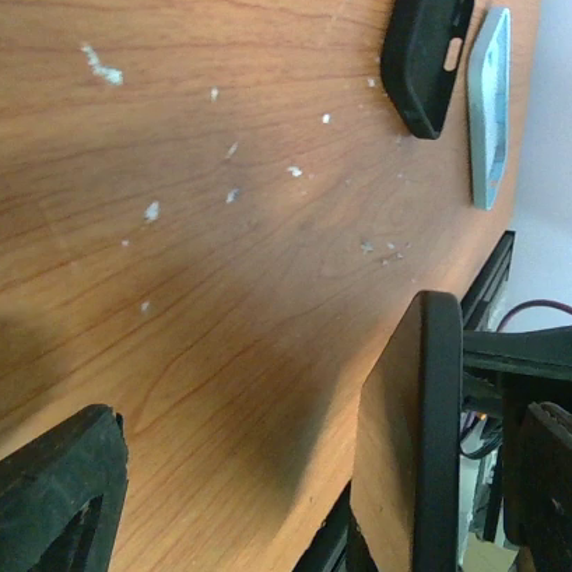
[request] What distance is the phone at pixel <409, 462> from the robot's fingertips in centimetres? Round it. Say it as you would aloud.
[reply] two centimetres
